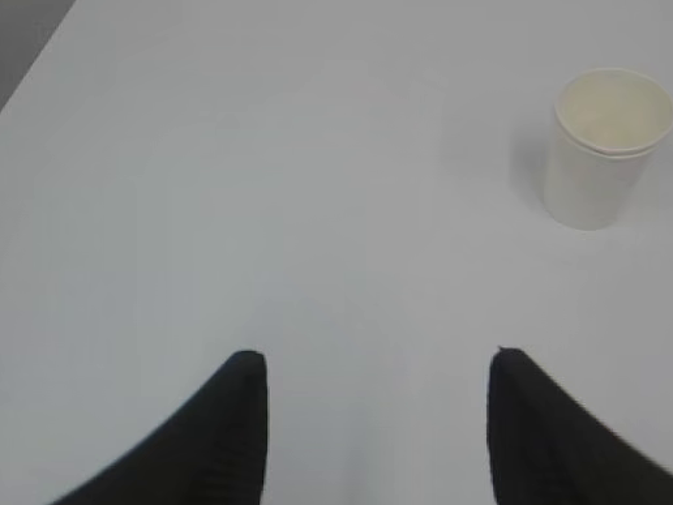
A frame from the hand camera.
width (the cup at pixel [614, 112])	5.9 cm
